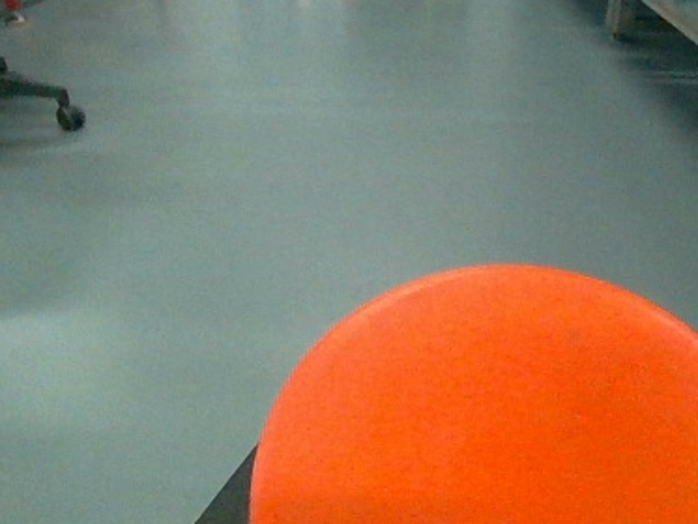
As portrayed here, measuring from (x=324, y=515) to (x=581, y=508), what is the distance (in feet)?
0.07

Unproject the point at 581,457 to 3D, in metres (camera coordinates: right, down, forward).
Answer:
(0.020, 0.017, 0.062)

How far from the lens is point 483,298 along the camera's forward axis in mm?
65

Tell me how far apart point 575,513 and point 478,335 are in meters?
0.02

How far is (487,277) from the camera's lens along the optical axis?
0.07 metres

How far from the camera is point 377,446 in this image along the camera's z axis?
0.208ft

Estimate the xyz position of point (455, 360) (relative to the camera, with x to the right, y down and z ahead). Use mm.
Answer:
(9, 9, 65)

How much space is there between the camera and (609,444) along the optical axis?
6.2 cm

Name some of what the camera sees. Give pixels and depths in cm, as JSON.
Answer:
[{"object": "orange disc", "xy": [536, 491], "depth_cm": 6.2}]

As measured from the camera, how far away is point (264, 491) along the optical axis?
0.06m

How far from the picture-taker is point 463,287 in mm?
67

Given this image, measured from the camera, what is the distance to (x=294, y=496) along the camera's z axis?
62mm

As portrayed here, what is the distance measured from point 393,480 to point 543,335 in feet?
0.06

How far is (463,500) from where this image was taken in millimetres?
62
